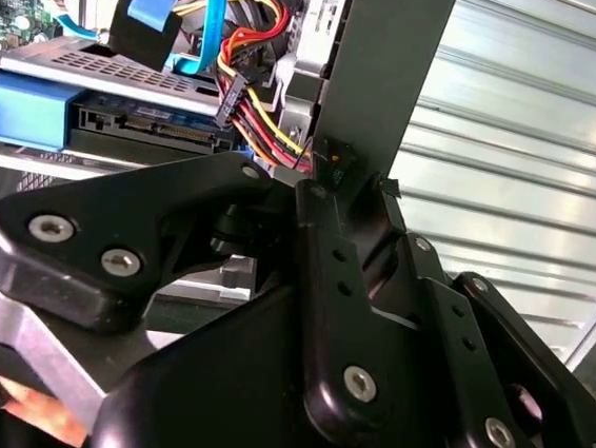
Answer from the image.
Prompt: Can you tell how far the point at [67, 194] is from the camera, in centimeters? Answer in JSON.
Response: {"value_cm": 7.6}

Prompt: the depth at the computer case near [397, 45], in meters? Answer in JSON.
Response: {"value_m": 0.148}

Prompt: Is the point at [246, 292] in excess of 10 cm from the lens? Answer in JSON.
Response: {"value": true}

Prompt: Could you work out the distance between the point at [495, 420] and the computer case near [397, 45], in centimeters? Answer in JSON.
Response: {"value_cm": 12.6}

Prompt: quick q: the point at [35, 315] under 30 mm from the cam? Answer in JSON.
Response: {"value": false}

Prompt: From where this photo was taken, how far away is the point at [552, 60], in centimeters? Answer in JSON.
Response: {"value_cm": 32.8}

